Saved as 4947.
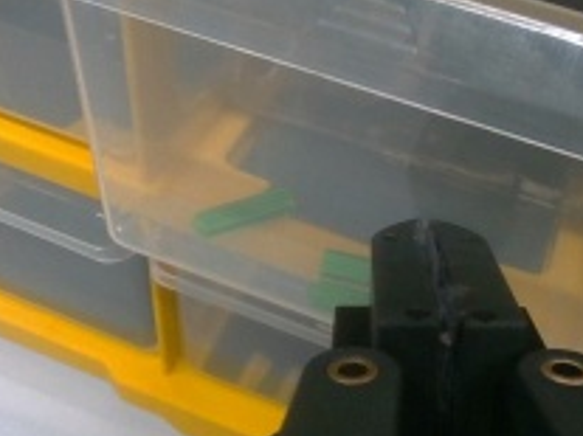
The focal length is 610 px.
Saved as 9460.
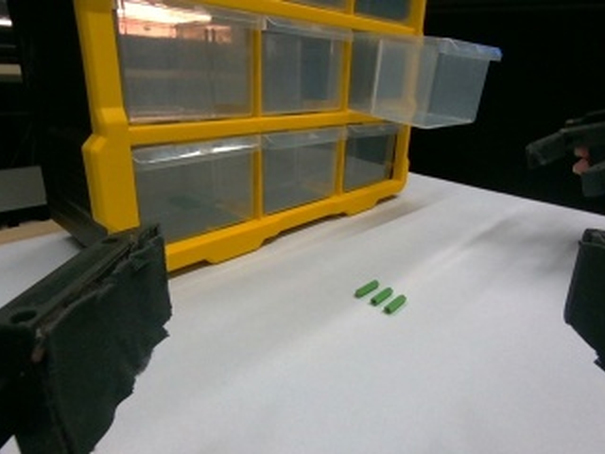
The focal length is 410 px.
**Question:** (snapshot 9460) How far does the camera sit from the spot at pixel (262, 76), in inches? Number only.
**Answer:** 14

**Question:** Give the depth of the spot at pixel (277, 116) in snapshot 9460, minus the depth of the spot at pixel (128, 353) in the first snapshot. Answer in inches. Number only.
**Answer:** 6

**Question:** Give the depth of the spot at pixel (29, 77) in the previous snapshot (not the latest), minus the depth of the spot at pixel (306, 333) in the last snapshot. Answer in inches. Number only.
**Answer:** -4

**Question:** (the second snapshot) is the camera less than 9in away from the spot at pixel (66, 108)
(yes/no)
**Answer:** No

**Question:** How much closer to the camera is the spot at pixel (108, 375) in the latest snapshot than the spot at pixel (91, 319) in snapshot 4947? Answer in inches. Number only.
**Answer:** 7

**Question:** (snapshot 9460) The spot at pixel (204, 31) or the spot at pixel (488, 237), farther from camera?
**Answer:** spot at pixel (488, 237)

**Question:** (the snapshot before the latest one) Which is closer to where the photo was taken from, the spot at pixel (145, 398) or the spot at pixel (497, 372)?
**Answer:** spot at pixel (497, 372)

